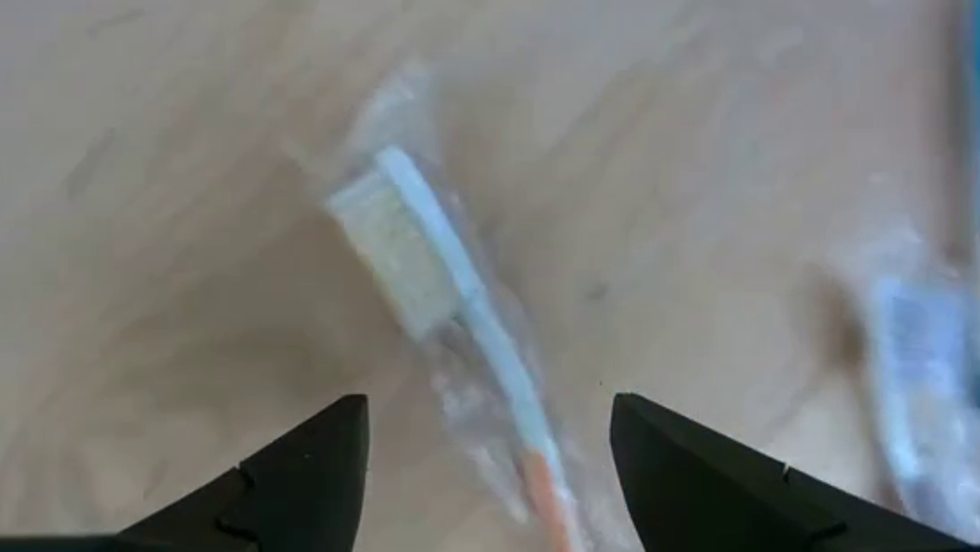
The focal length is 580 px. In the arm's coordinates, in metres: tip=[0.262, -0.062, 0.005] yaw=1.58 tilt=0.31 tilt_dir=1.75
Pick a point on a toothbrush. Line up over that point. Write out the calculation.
Toothbrush: at (387, 210)
Where the gripper would land: (461, 382)
Gap right in the image ≈ -0.015 m
Gap up in the image ≈ 0.037 m
Image right, in the arm's axes = (cos(yaw), sin(yaw)) = (cos(1.58), sin(1.58)) = (-0.009, 1.000)
Image up, in the arm's axes = (-sin(yaw), cos(yaw)) = (-1.000, -0.009)
Move = gap right · image right + gap up · image up = -0.015 · (-0.009, 1.000) + 0.037 · (-1.000, -0.009) = (-0.037, -0.015) m
Target = tip + move = (0.262, -0.062) + (-0.037, -0.015) = (0.225, -0.077) m
Distance to move = √((-0.037)² + (-0.015)²) = 0.040 m
Lined up before moving (within 0.02 m)? 0.040 ≥ 0.02, so no
